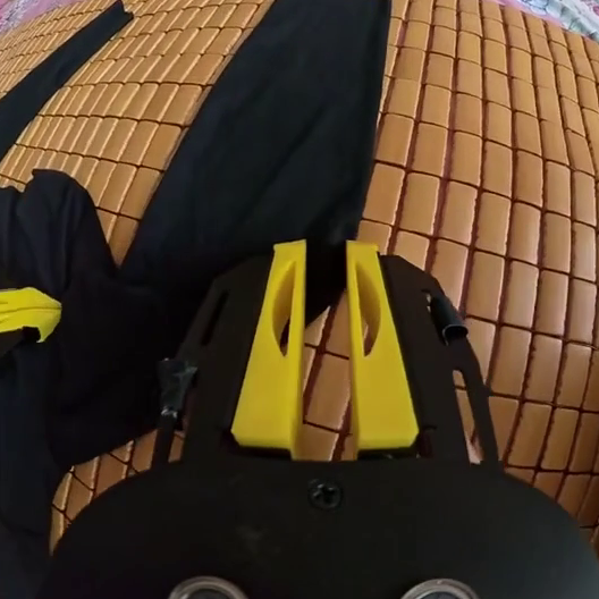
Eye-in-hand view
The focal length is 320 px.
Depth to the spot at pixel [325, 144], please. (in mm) The spot at pixel [325, 144] has a depth from the camera of 171 mm.
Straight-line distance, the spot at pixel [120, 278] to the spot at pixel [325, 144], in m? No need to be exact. The straight-line distance between the spot at pixel [120, 278] and the spot at pixel [325, 144] is 0.15 m.
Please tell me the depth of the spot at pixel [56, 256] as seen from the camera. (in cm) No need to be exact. The camera is separated from the spot at pixel [56, 256] by 19 cm.
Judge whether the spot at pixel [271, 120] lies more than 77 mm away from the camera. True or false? True
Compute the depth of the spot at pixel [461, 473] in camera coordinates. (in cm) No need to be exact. The spot at pixel [461, 473] sits 5 cm from the camera.
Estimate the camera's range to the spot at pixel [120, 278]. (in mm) The estimated depth of the spot at pixel [120, 278] from the camera is 177 mm.
